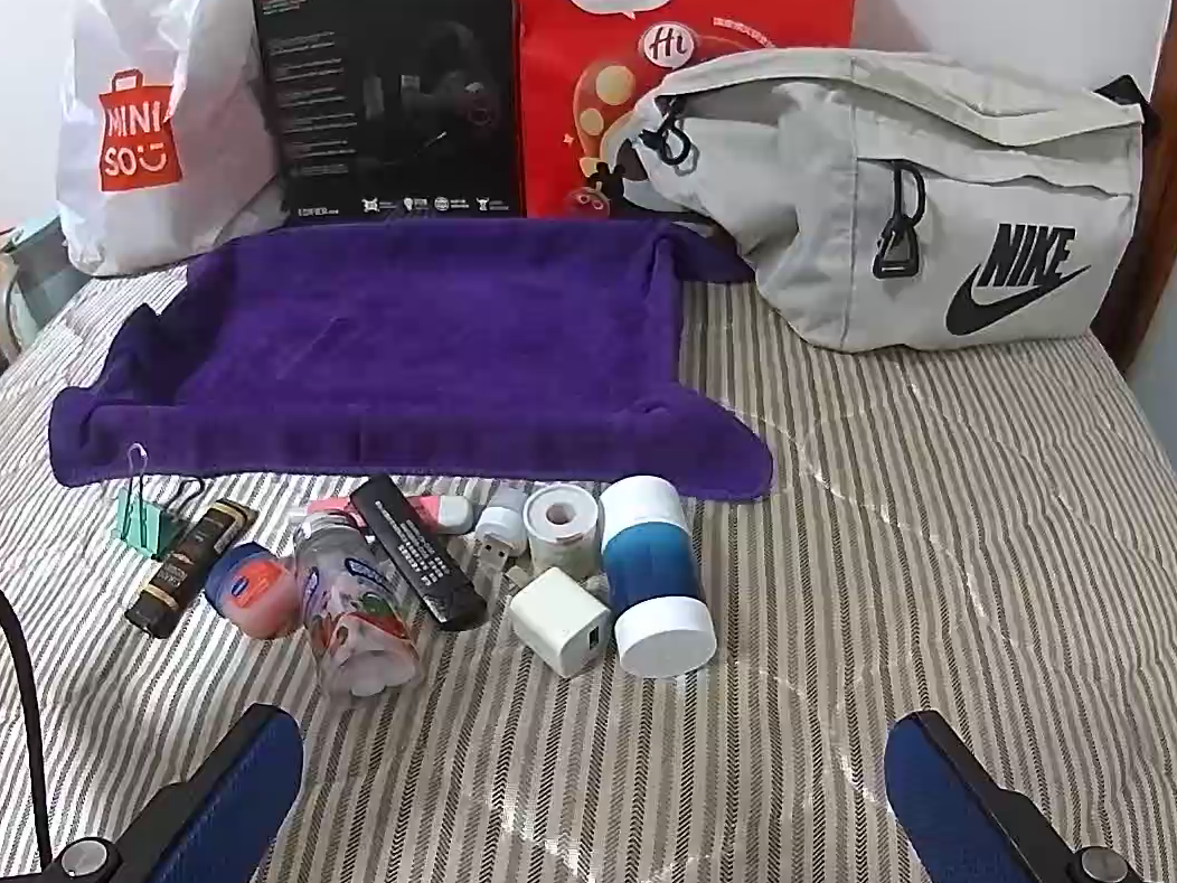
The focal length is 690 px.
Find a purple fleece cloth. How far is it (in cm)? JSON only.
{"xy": [415, 346], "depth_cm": 39.4}
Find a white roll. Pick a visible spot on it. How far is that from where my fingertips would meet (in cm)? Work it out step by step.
Where the fingertips would meet: pixel (600, 704), depth ~ 12.9 cm
White roll: pixel (558, 513), depth ~ 28.2 cm
Ahead = object depth - fingertip depth = 28.2 - 12.9 = 15.3 cm
Right of the fingertips ~ -1.6 cm
Down from the fingertips ~ -3.7 cm
Total distance = sqrt(ahead**2 + right**2 + down**2) = sqrt(15.3**2 + (-1.6)**2 + (-3.7)**2) = 15.8 cm
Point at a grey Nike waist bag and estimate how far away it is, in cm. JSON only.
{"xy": [894, 199], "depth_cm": 32.1}
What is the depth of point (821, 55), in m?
0.288
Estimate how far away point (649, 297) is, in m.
0.396
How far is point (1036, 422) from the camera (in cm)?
36.1
